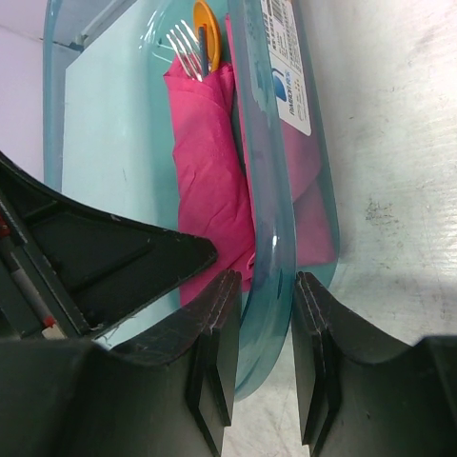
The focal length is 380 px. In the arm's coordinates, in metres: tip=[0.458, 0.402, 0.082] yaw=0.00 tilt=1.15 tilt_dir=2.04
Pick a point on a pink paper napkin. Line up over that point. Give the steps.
Pink paper napkin: at (213, 190)
Where the gripper would land: (359, 270)
Error right in the picture ≈ -0.086 m
Error up in the picture ≈ 0.049 m
Picture right, in the arm's axes = (cos(yaw), sin(yaw)) = (cos(0.00), sin(0.00)) = (1.000, 0.000)
Picture up, in the arm's axes = (-sin(yaw), cos(yaw)) = (0.000, 1.000)
Move = error right × picture right + error up × picture up = -0.086 × (1.000, 0.000) + 0.049 × (0.000, 1.000) = (-0.086, 0.049) m
Goal = tip + move = (0.458, 0.402) + (-0.086, 0.049) = (0.372, 0.451) m
Distance to move = √((-0.086)² + 0.049²) = 0.099 m
Lined up before moving (within 0.02 m)? 0.099 ≥ 0.02, so no
